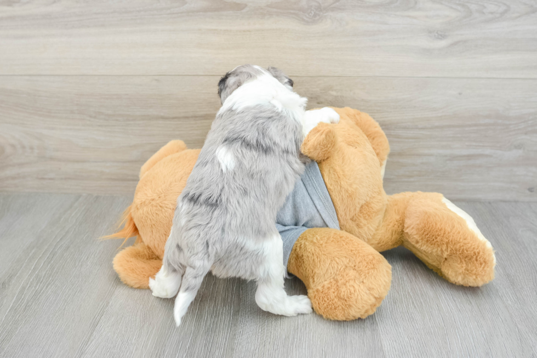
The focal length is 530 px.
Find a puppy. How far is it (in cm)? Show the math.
Location: (241, 192)
Edge pixels: (180, 323), (276, 69)
Apparent size = sqrt((276 - 180)**2 + (323 - 69)**2) = 272 px
Real size ~ 32.3 cm
Distance = focal length * real size / apparent size = 530 * 32.3 / 272 = 62.9 cm
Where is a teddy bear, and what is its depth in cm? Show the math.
Location: (327, 250)
Edge pixels: (127, 209), (484, 236)
Apparent size = sqrt((484 - 127)**2 + (236 - 209)**2) = 358 px
Real size ~ 48.0 cm
Distance = focal length * real size / apparent size = 530 * 48.0 / 358 = 71.1 cm
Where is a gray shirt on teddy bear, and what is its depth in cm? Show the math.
Location: (306, 209)
Edge pixels: (284, 263), (320, 170)
Apparent size = sqrt((320 - 284)**2 + (263 - 170)**2) = 100 px
Real size ~ 13.3 cm
Distance = focal length * real size / apparent size = 530 * 13.3 / 100 = 70.5 cm
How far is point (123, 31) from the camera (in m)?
0.823
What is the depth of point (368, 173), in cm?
70.5
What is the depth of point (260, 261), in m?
0.614
